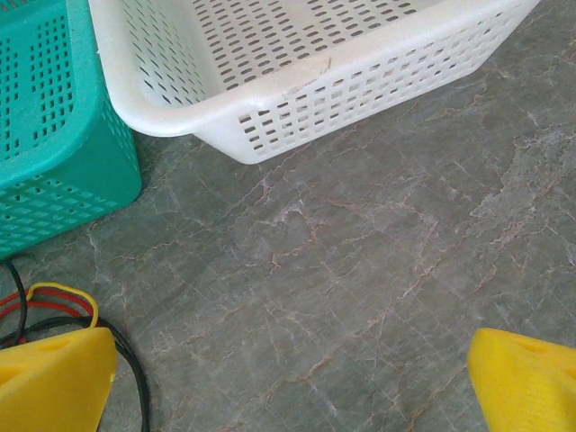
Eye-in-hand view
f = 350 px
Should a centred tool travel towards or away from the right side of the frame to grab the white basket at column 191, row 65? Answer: Away from
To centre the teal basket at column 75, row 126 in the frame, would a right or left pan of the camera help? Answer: Left
